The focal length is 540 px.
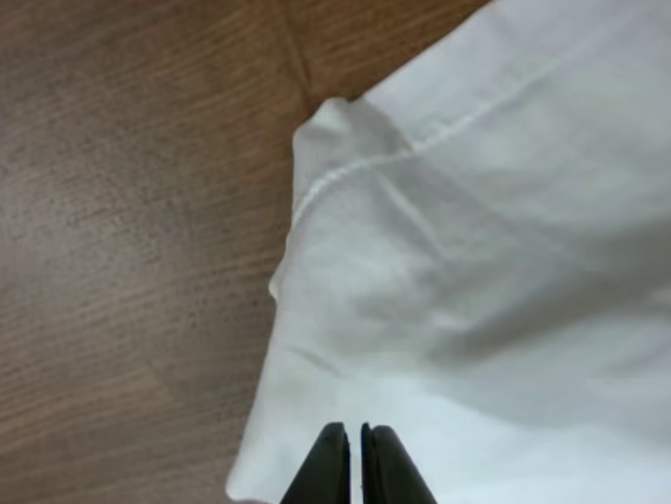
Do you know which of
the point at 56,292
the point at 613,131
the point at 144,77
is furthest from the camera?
the point at 56,292

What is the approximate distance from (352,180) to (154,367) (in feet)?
0.29

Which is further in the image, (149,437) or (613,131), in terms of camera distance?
(149,437)

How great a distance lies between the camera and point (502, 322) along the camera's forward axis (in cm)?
14.8

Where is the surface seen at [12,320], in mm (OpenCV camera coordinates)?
(-105, 22, 183)

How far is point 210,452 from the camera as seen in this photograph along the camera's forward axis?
0.18 metres

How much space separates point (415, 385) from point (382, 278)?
0.110ft

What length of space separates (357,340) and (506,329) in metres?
0.04

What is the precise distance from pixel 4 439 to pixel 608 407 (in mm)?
197

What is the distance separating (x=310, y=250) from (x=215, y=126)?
1.75 inches

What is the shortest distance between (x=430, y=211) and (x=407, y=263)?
16mm

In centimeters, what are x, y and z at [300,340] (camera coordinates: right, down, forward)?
(-1.0, 2.6, 16.1)

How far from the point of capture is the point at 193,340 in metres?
0.17

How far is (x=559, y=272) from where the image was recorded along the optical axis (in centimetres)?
14.2

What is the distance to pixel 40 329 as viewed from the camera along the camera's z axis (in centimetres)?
18.1

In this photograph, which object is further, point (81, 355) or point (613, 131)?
point (81, 355)

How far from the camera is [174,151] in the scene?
0.16m

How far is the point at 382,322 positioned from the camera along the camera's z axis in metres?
0.15

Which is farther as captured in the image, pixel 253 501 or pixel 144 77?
pixel 253 501

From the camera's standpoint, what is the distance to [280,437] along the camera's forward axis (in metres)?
0.17

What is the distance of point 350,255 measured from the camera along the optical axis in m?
0.15

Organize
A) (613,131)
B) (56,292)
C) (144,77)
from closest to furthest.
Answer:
1. (613,131)
2. (144,77)
3. (56,292)

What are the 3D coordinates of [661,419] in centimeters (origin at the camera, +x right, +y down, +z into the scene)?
(9.0, 4.6, 14.3)
